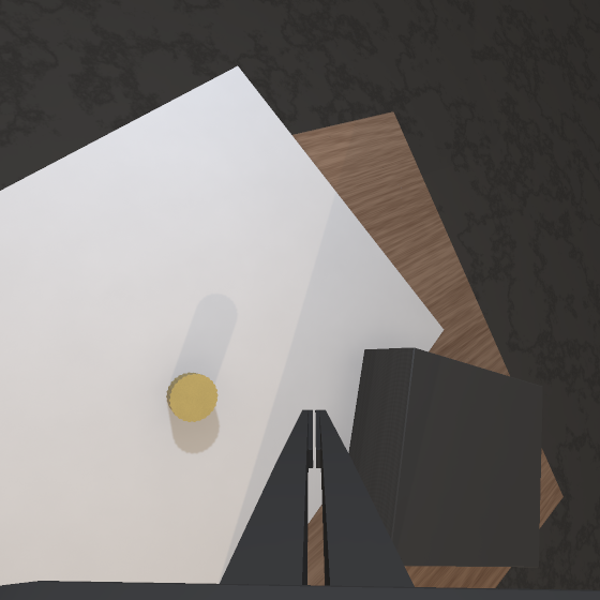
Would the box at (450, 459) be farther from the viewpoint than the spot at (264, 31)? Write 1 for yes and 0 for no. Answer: 0
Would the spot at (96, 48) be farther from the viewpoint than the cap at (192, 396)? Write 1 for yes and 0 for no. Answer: 1
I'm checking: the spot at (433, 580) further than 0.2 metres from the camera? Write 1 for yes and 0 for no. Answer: 1
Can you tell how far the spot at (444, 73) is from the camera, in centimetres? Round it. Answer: Its depth is about 144 centimetres.
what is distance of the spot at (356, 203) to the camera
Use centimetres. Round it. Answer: Estimated at 37 centimetres.
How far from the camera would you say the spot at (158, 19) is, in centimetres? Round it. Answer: The depth is 96 centimetres.
